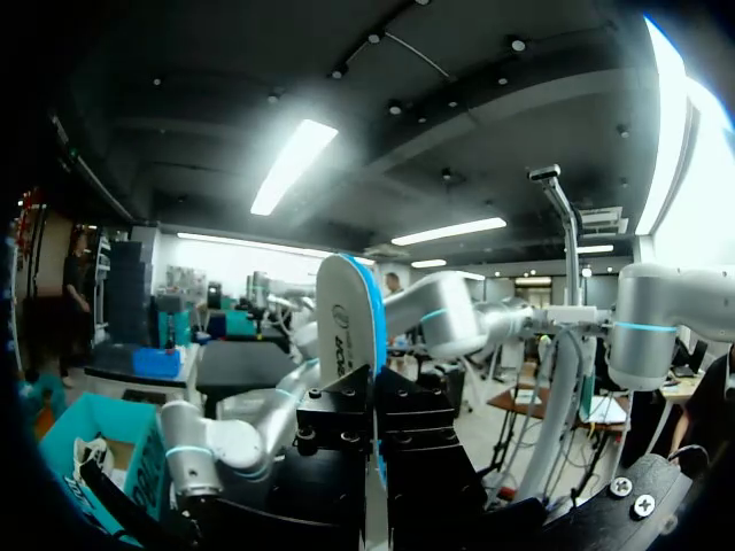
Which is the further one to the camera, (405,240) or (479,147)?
(405,240)

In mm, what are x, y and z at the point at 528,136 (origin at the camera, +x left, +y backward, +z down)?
(-1696, -1907, -1606)

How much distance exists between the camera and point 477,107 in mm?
1420

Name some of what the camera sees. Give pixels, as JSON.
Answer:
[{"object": "insole", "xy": [350, 333]}]

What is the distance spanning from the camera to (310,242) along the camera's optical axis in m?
4.903

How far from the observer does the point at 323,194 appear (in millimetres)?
3324

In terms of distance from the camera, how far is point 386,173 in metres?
3.113

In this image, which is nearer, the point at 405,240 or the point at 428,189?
the point at 428,189

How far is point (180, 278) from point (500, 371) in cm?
656.1

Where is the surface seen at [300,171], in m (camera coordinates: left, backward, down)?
(0.651, -1.909, -0.971)

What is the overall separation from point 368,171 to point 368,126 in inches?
21.19

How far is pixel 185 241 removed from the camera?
13.053 ft

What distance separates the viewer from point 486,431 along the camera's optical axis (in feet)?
6.191

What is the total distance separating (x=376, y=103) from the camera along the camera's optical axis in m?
1.912

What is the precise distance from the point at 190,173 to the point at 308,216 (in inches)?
89.17

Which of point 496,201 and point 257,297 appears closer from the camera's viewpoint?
point 257,297

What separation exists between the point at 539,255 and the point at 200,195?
675.0 centimetres

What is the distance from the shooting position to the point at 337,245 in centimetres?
517.9
